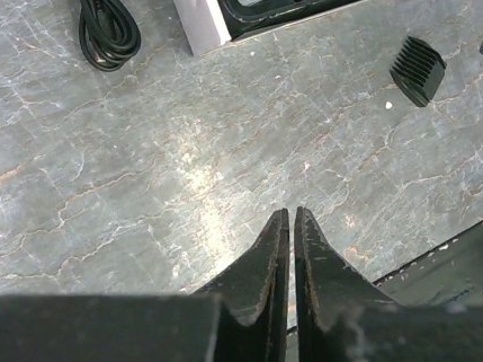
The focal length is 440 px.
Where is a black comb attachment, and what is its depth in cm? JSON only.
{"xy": [419, 70], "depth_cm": 39.3}
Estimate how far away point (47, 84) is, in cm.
26.1
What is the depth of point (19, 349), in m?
0.033
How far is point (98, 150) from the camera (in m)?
0.278
